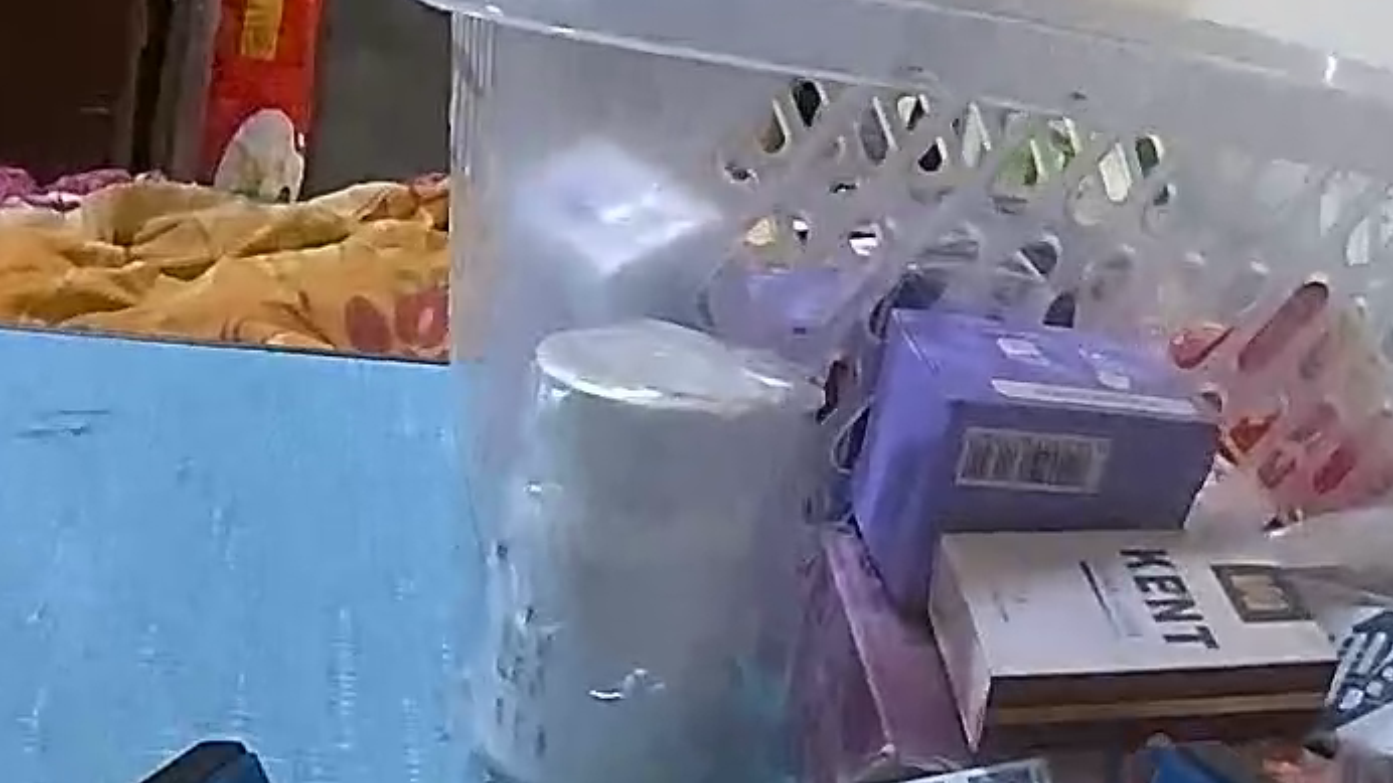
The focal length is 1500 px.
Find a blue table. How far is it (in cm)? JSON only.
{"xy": [7, 564], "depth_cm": 27.1}
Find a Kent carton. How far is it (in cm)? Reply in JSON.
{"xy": [1134, 624], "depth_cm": 21.7}
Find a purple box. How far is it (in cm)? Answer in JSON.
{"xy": [1023, 433], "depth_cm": 23.4}
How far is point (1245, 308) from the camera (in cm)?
28.5
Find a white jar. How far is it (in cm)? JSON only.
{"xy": [631, 564], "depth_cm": 22.0}
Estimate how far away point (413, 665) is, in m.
0.270
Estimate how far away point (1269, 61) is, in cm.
44.2
